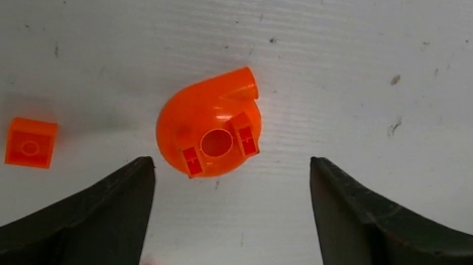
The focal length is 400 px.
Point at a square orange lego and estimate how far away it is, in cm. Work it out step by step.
Location: (32, 137)
Endpoints: (27, 166), (35, 120)
Size in pixels = sqrt((35 - 27)^2 + (166 - 120)^2) = 47 px
Real size: about 1.8 cm
Distance = focal length * real size / size in pixels = 400 * 1.8 / 47 = 15.3 cm
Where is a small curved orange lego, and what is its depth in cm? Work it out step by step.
Location: (209, 126)
Endpoints: (159, 145), (259, 112)
Size in pixels = sqrt((259 - 159)^2 + (145 - 112)^2) = 105 px
Real size: about 4.6 cm
Distance = focal length * real size / size in pixels = 400 * 4.6 / 105 = 17.5 cm
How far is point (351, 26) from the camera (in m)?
0.176
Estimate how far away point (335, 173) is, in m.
0.121
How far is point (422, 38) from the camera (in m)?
0.190
